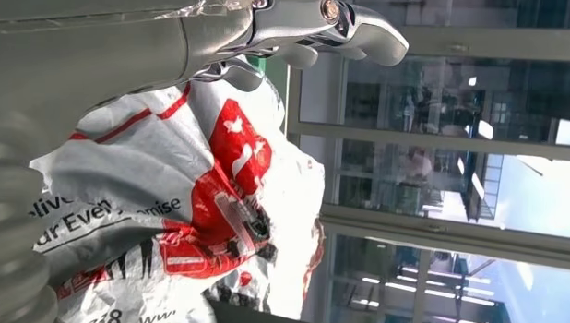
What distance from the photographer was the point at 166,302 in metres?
0.174

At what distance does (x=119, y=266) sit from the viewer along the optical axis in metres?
0.168

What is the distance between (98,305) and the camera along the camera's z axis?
16.0 centimetres

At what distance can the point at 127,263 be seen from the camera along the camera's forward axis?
0.170 metres

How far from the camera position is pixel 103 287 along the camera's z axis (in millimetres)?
163

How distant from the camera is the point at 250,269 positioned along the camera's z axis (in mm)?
476
